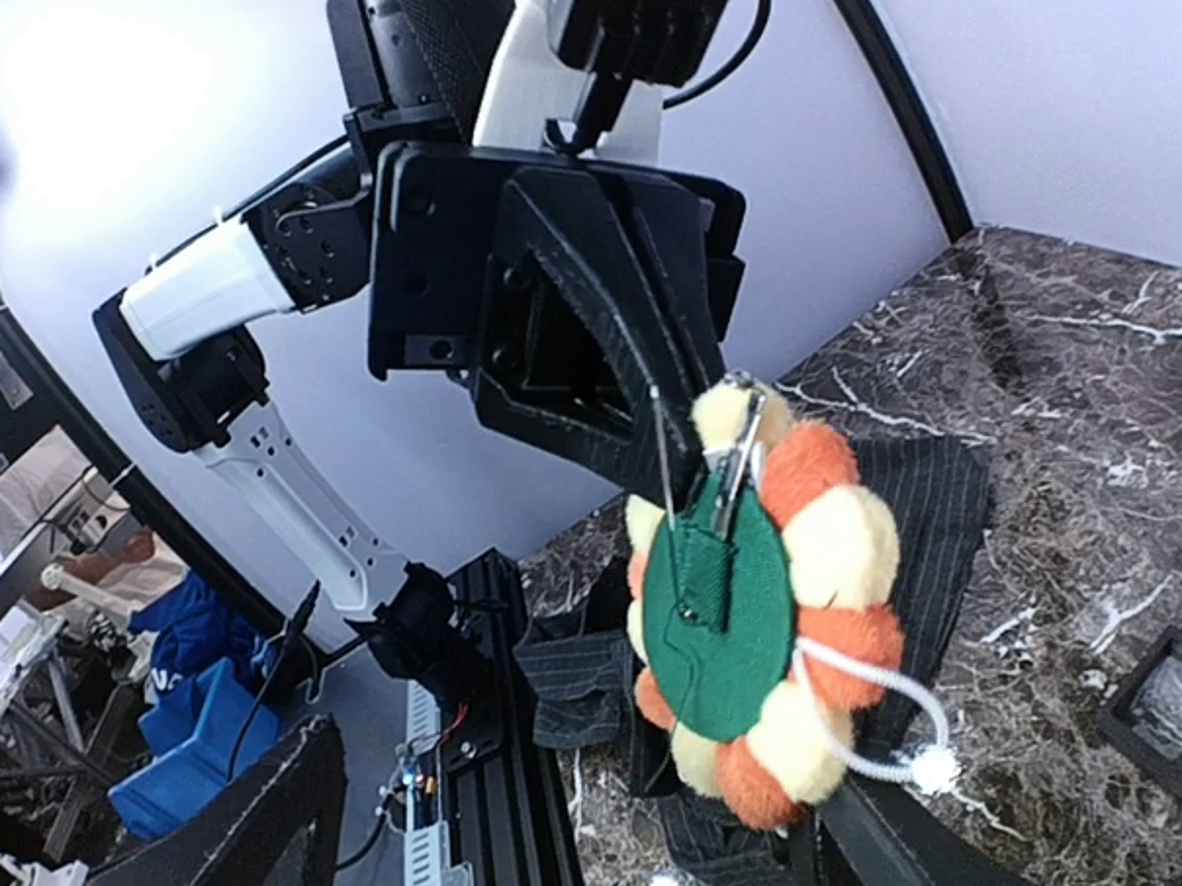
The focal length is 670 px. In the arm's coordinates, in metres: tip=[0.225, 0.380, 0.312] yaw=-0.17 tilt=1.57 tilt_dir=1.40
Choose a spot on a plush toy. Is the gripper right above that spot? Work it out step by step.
Plush toy: pixel (764, 630)
Where the gripper would land: below the image
Gap right in the image ~ 0.035 m
Gap up in the image ~ 0.004 m
Image right, in the arm's axes = (cos(yaw), sin(yaw)) = (cos(-0.17), sin(-0.17)) = (0.986, -0.169)
Image up, in the arm's axes = (-sin(yaw), cos(yaw)) = (0.169, 0.986)
Move = gap right * image right + gap up * image up = 0.035 * (0.986, -0.169) + 0.004 * (0.169, 0.986) = (0.035, -0.002) m
Goal = tip + move = (0.225, 0.380) + (0.035, -0.002) = (0.260, 0.378) m
Distance to move = sqrt(0.035**2 + (-0.002)**2) = 0.035 m
Lined up (within 0.02 m)? 0.035 >= 0.02, so no
